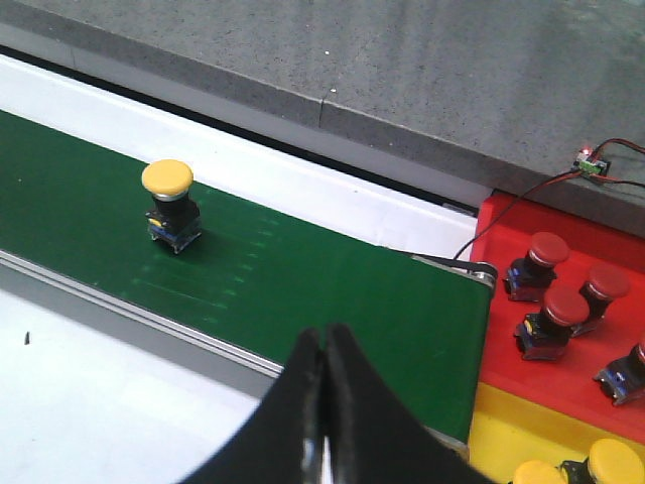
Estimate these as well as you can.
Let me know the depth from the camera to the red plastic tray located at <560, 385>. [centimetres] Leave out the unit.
46
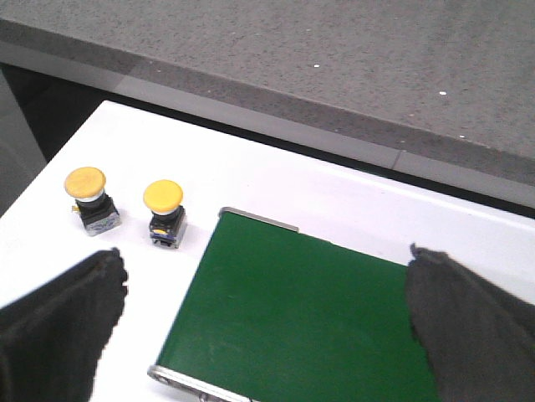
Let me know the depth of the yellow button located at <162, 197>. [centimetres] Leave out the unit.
40
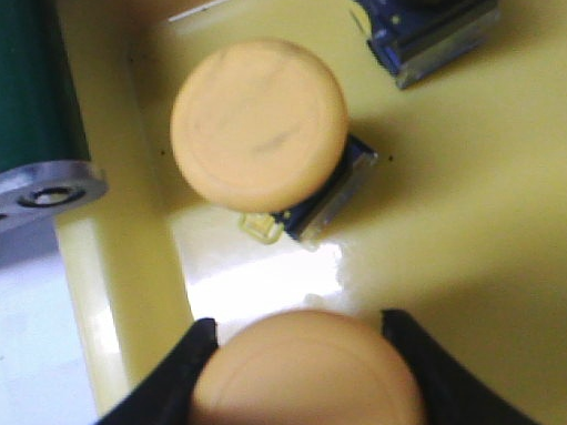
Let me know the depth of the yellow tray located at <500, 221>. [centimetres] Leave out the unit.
18
